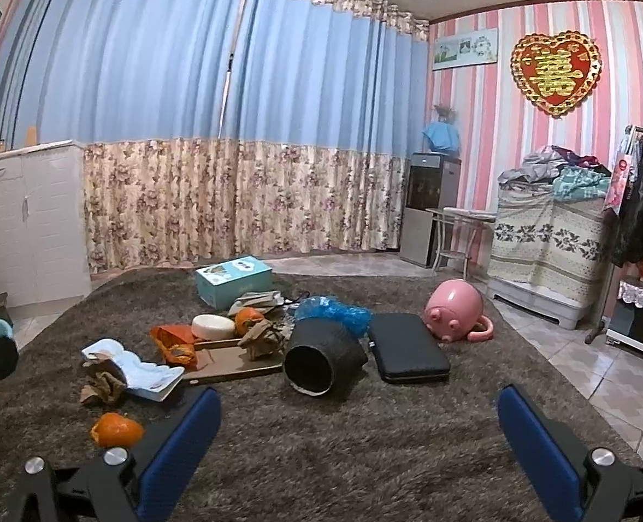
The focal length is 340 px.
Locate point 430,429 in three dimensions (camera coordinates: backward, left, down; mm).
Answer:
(-261, -95, 150)

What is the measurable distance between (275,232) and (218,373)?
2480mm

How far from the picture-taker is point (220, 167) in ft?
7.82

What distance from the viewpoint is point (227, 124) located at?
2317 mm

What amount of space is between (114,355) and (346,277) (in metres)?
0.44

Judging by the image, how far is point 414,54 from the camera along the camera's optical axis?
2897mm

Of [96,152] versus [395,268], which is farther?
[395,268]

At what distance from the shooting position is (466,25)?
2536mm

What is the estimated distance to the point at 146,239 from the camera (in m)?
2.26

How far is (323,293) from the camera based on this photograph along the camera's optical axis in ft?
1.90

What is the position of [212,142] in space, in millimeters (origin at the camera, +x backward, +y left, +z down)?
(-2305, 816, -883)

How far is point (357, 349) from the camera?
34.0cm

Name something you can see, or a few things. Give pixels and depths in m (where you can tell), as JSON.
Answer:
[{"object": "black cylinder", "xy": [322, 358]}, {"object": "pink pig toy", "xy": [455, 314], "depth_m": 0.425}, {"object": "black case", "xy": [412, 355], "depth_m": 0.374}, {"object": "orange peel", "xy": [117, 430], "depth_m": 0.208}]

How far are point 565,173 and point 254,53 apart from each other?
7.806 feet

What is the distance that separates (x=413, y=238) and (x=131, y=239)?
240.7cm

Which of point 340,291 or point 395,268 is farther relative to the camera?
point 395,268

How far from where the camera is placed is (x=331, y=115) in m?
2.71

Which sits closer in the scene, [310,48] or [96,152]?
[96,152]
